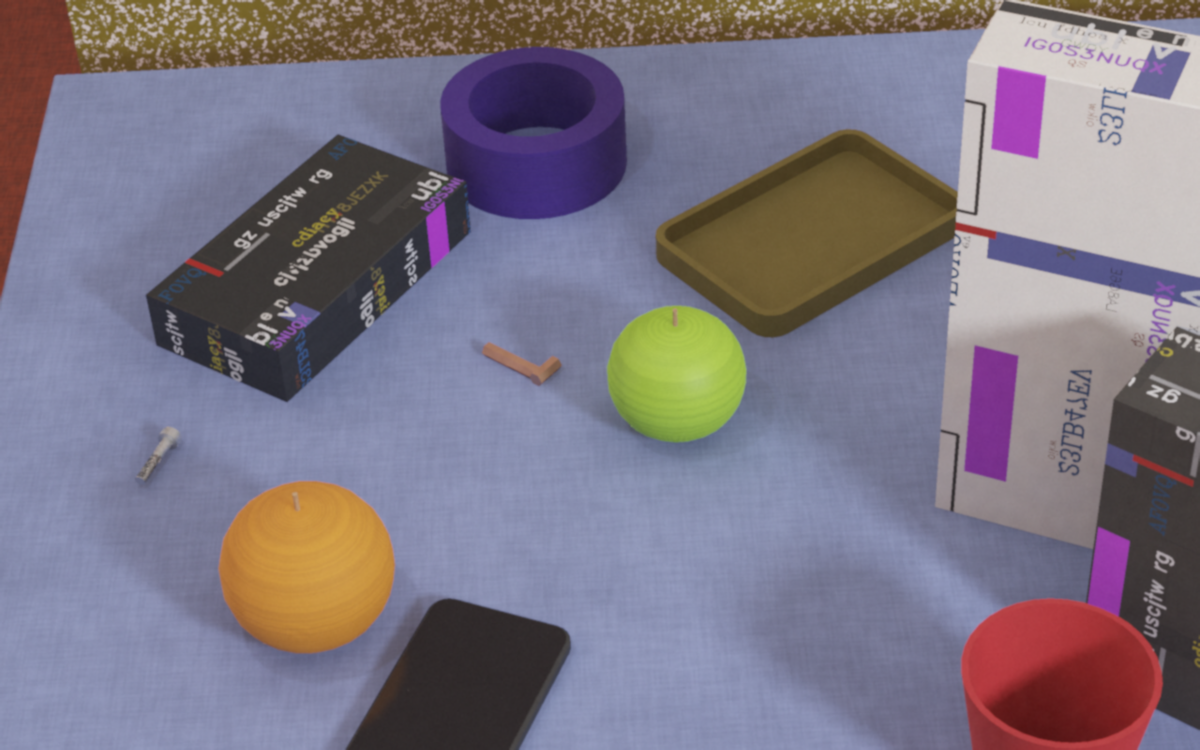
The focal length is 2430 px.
Query: Checking: how far is the tray at pixel (808, 232) from my camera right now in feet? Roughly is fine.
Result: 5 feet.
Query: From where this photo was taken, how far away is the hex key at pixel (522, 364) in feet? Roughly is fine.
Result: 4 feet.
Query: Report the point-to-point distance between the box at pixel (309, 266) and the tray at pixel (808, 232). In feet, please. Roughly is fine.
Result: 1 foot.
Query: what depth is the box at pixel (309, 266) at
In feet, please. Roughly is fine.
Result: 4 feet.
Query: please estimate depth for the point at (183, 36)
In feet, please. Roughly is fine.
Result: 6 feet.
Query: So how far away from us is the point at (832, 232) in this picture in feet? Roughly is fine.
Result: 5 feet.
